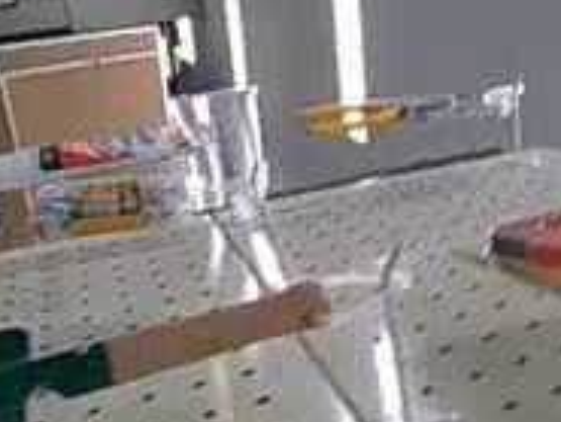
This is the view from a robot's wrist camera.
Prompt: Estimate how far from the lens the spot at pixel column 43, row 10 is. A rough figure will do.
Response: 5.2 metres.

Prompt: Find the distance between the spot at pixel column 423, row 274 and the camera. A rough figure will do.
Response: 0.5 metres.

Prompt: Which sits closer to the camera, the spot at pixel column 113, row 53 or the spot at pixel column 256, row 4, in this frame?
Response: The spot at pixel column 113, row 53.

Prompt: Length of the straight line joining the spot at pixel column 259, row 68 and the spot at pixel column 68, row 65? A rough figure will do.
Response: 1.5 metres.

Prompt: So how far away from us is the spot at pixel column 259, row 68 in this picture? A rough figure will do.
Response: 4.5 metres.

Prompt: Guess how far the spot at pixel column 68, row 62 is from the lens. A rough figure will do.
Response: 3.3 metres.

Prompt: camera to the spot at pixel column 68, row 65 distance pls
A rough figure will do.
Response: 3.3 metres.

